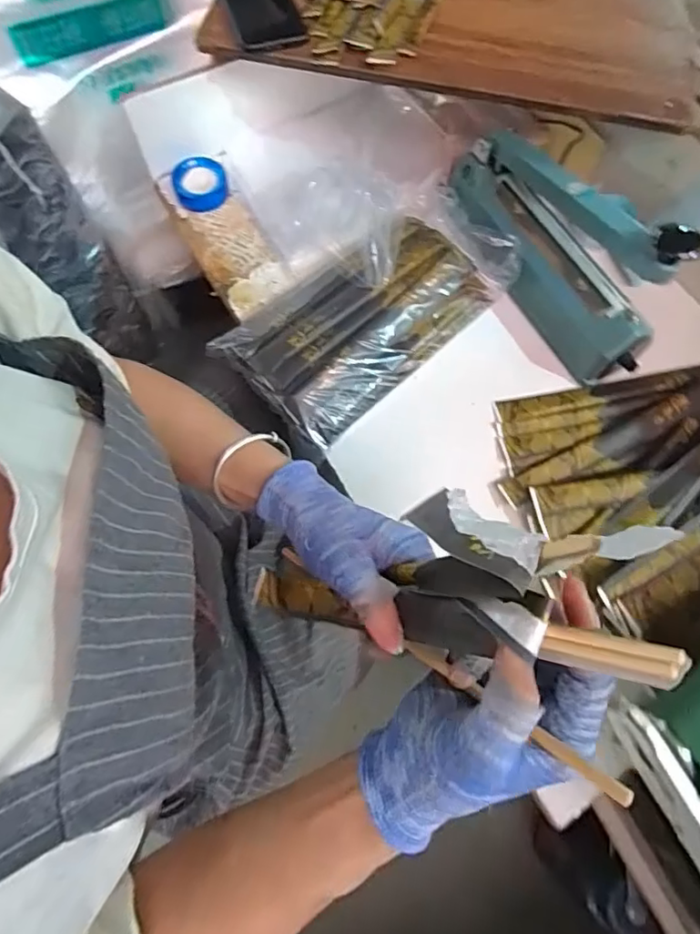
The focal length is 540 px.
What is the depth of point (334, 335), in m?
0.571
